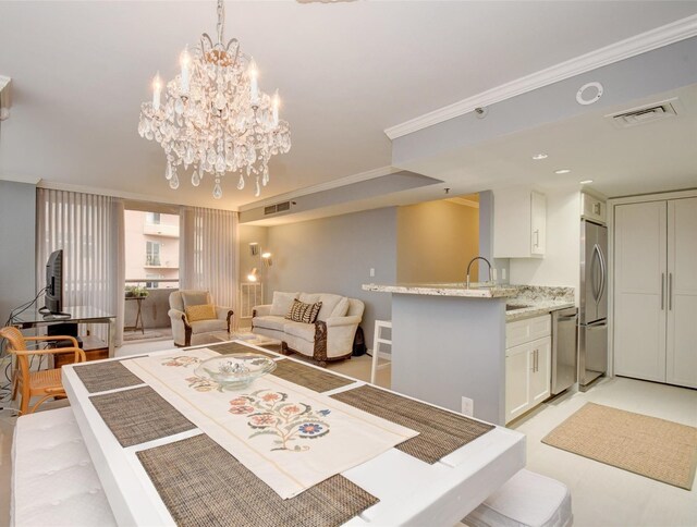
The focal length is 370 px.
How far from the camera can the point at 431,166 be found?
318cm

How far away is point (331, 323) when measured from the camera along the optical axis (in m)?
4.80

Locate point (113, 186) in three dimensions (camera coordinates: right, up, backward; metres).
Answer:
(-3.53, 1.16, -5.55)

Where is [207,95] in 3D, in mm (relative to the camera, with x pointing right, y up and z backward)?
(-739, 881, -1931)

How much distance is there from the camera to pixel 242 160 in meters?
2.23

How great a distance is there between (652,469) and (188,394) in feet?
9.22

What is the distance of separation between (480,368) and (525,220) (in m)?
1.92

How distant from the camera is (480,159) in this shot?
2979 mm

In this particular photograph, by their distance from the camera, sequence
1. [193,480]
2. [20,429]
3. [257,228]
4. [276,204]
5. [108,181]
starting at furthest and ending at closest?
[257,228] → [276,204] → [108,181] → [20,429] → [193,480]

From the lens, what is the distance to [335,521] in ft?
2.50

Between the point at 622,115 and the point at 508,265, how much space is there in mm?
2337

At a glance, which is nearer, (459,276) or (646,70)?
(646,70)

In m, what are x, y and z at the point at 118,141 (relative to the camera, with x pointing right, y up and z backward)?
(-2.22, 1.18, -3.55)

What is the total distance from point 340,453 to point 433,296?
6.66ft

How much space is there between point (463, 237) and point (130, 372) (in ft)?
18.7

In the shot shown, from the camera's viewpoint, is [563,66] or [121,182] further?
[121,182]

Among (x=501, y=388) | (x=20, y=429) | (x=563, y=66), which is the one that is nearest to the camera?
(x=20, y=429)

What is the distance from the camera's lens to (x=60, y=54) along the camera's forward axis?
6.97ft

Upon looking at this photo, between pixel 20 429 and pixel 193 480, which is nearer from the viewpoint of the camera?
pixel 193 480

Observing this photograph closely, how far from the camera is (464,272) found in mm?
6488

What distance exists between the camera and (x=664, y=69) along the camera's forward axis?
188 centimetres

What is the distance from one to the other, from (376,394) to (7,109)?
3.41 m

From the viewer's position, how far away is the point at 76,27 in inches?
74.0
